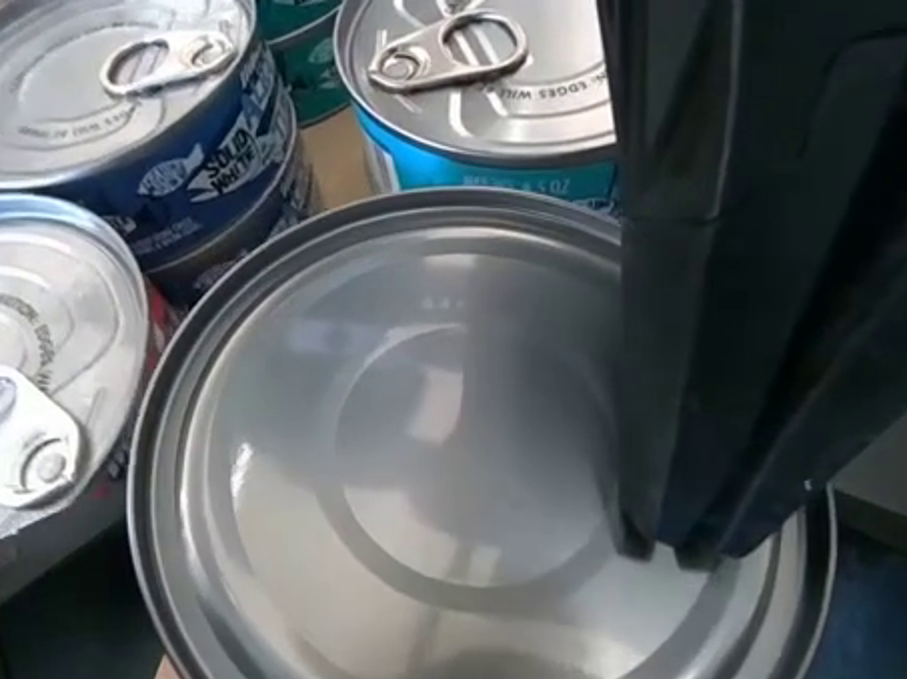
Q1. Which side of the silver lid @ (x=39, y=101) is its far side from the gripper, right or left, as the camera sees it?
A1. left

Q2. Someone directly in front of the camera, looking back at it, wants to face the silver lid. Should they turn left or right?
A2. right

